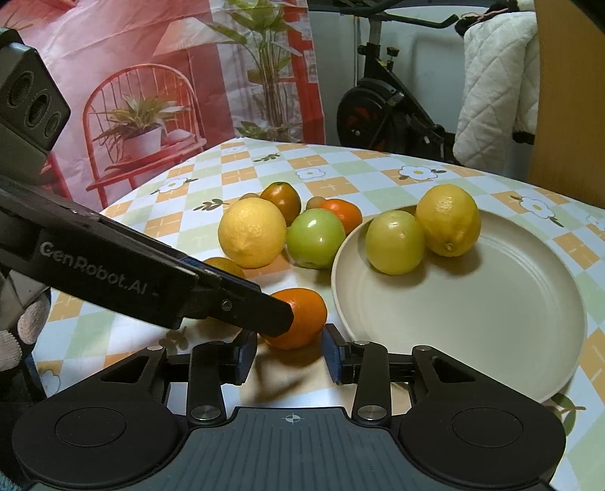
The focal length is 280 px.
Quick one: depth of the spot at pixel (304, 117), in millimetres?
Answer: Approx. 1031 mm
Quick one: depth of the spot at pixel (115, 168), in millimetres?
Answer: Approx. 794 mm
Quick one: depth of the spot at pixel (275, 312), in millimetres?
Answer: Approx. 124 mm
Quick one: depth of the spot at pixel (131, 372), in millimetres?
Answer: Approx. 71 mm
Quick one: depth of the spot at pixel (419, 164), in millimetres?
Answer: Approx. 380 mm
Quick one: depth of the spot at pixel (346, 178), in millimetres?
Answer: Approx. 361 mm
